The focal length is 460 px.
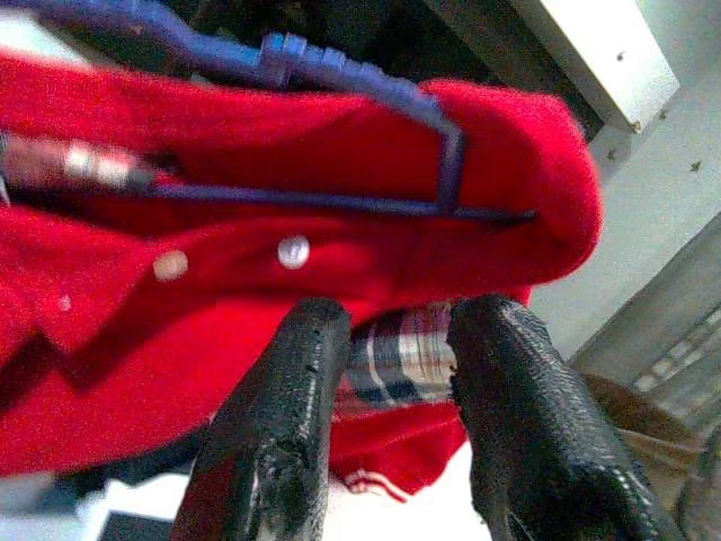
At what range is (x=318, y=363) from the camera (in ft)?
0.237

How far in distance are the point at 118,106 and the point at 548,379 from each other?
16.2 centimetres

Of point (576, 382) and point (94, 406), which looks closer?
point (576, 382)

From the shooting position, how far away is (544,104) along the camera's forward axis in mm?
113

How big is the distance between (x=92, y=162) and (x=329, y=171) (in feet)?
0.276

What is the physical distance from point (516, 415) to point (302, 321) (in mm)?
40

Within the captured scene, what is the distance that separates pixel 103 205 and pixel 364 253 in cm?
9.5

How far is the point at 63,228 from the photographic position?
14.8cm

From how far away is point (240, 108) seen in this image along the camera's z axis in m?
0.151

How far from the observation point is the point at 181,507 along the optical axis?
6.1cm

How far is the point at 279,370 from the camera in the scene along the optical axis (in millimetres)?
69

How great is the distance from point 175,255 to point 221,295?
0.071 ft

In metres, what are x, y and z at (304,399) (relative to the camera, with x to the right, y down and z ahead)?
(-0.008, 0.018, 0.065)

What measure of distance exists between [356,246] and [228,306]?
4.8cm

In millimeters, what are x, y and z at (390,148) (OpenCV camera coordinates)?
(10, -38, 142)

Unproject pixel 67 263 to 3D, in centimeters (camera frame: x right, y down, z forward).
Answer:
(-9.5, -0.2, 14.7)

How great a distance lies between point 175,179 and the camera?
163mm

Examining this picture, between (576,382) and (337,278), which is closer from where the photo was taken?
(576,382)

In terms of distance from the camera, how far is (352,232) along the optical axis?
0.150m

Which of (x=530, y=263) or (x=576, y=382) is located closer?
(x=576, y=382)

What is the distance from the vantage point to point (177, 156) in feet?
0.525
